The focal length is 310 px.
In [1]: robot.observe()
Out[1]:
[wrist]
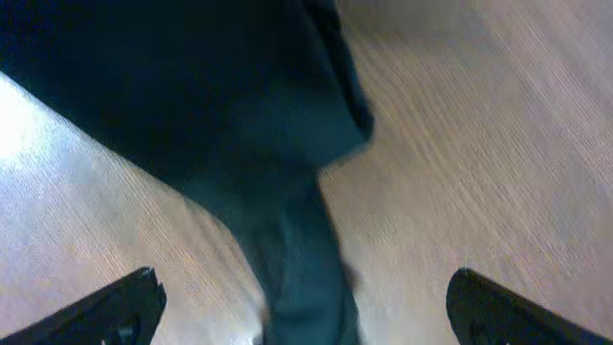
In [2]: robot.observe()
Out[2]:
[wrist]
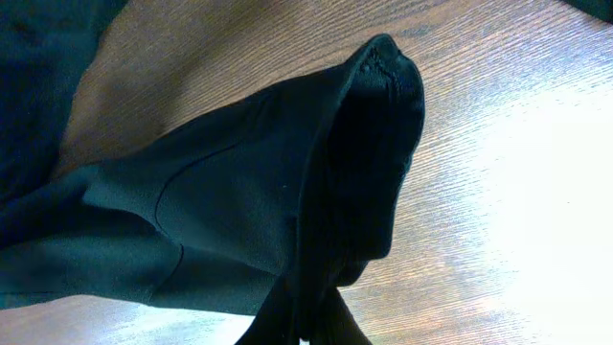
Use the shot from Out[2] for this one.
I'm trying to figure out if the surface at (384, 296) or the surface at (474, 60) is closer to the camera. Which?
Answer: surface at (474, 60)
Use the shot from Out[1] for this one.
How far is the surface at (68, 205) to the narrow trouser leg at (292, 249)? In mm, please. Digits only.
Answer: 170
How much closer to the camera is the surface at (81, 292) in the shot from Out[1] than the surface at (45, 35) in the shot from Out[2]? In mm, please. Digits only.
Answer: 36
